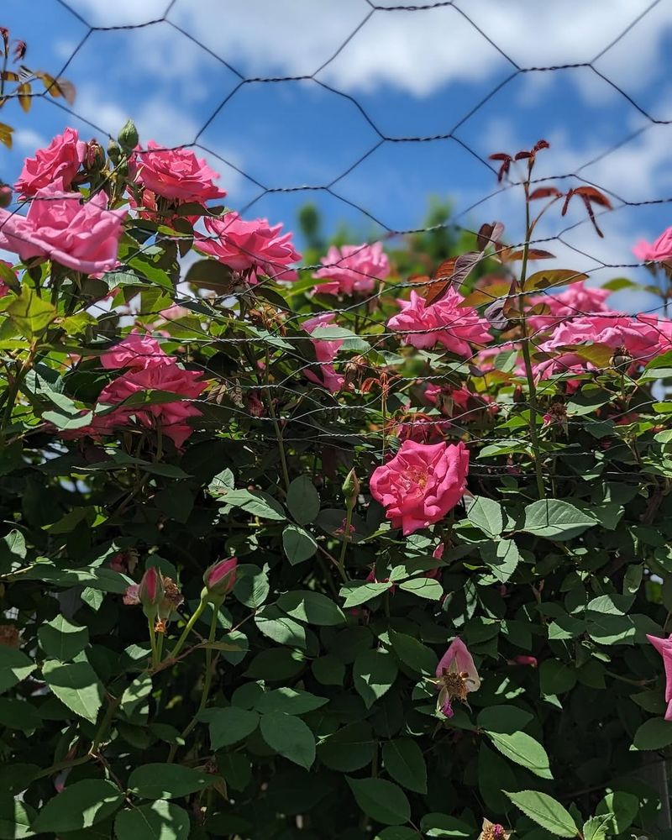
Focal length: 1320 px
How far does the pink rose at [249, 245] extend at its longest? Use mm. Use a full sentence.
In real life, the pink rose at [249, 245] is about 83 mm long.
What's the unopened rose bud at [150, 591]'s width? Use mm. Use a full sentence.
Width-wise, the unopened rose bud at [150, 591] comes in at 17 mm.
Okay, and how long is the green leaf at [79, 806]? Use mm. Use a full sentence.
Physically, the green leaf at [79, 806] is about 63 mm in length.
